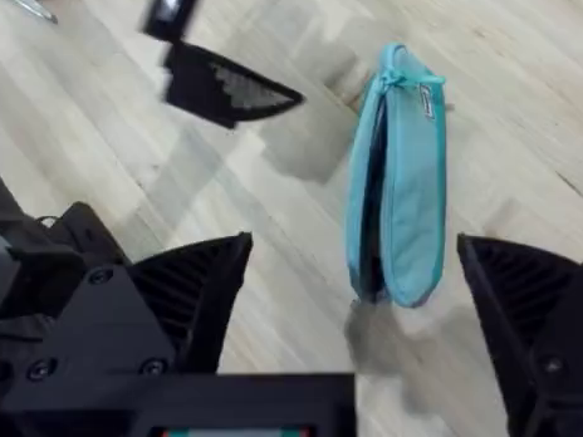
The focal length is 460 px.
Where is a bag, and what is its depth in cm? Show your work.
Pixel: (396, 209)
Opposite edges: (393, 299), (401, 45)
Apparent size = √((401 - 393)² + (299 - 45)²) = 254 px
Real size ≈ 21.8 cm
Depth = focal length × real size / apparent size = 460 × 21.8 / 254 = 39.5 cm
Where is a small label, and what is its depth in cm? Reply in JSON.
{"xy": [424, 87], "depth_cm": 41.9}
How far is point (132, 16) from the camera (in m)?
0.572
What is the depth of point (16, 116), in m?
0.582
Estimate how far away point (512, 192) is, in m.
0.432
